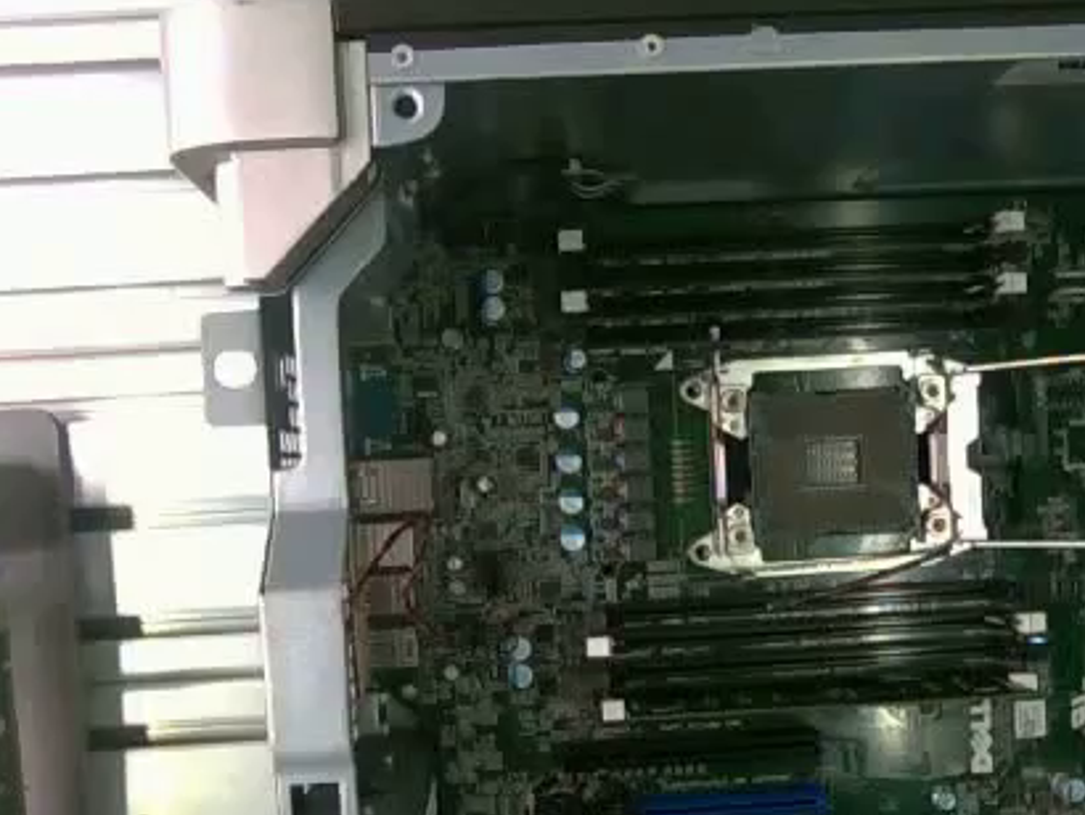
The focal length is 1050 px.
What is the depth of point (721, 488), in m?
0.357
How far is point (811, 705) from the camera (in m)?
0.363
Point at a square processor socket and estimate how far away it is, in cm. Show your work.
Pixel: (832, 451)
Endpoints: (750, 472), (916, 472)
Size in pixels = 916 - 750 = 166 px
Actual size ≈ 5.8 cm
Depth = focal length · actual size / size in pixels = 1050 · 5.8 / 166 = 36.7 cm
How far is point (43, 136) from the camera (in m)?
0.368
